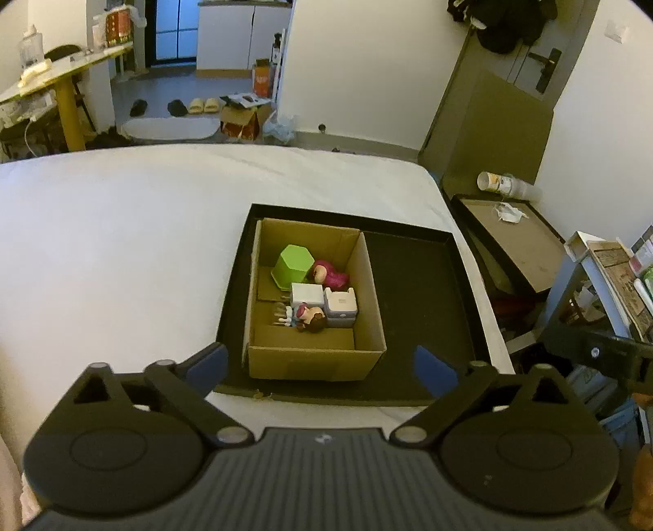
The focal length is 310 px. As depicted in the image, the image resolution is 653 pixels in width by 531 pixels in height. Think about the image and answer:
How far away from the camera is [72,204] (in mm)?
476

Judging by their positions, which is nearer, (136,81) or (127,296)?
(127,296)

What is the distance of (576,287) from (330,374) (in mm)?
485

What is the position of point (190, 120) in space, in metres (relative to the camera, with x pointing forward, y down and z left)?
(1.510, -0.902, 0.779)

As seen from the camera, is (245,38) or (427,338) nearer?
(427,338)

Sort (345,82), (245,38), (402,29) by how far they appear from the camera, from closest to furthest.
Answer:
(402,29) → (345,82) → (245,38)

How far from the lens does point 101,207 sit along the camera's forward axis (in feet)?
1.592

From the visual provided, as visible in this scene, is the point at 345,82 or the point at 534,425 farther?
the point at 345,82

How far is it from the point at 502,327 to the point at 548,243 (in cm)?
29.3

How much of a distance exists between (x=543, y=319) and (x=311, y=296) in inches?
22.30

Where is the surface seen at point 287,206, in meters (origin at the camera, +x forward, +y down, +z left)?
(0.526, -0.117, 0.061)

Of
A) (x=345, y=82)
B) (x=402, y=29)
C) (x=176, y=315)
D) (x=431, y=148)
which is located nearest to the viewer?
(x=176, y=315)

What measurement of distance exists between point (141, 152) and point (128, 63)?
104.03 inches

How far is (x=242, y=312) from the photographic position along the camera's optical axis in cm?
40.7

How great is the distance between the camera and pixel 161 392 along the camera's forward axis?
0.072 m

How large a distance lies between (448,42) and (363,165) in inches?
45.00

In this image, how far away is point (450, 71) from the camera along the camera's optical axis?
1260 millimetres

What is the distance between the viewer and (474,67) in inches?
43.21

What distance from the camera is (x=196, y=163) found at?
1.995 feet

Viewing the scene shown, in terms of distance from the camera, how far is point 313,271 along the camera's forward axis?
1.465 feet

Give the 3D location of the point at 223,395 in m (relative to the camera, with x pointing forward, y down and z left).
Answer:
(0.335, 0.147, 0.120)

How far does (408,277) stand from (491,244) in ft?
0.890

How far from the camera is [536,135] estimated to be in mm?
748
